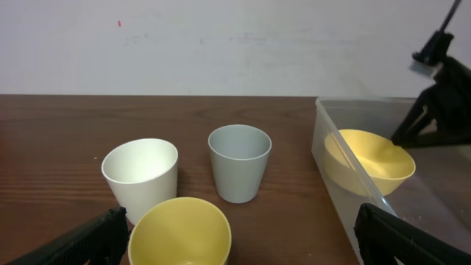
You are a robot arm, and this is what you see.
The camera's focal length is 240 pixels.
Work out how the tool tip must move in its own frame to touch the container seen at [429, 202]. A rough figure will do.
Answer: 27cm right; 16cm down; 18cm forward
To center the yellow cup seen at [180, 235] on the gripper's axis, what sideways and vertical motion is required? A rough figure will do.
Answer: 5cm left; 11cm down
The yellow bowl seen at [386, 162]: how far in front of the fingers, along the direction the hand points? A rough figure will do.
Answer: 23cm
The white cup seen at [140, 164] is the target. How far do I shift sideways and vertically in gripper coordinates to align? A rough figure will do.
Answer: 12cm left; 9cm down
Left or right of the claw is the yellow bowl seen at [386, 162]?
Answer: right
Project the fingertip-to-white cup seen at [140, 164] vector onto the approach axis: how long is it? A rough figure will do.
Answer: 17cm
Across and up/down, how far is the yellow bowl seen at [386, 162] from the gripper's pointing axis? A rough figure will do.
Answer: 22cm right; 12cm down
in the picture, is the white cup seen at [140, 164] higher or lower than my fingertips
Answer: higher
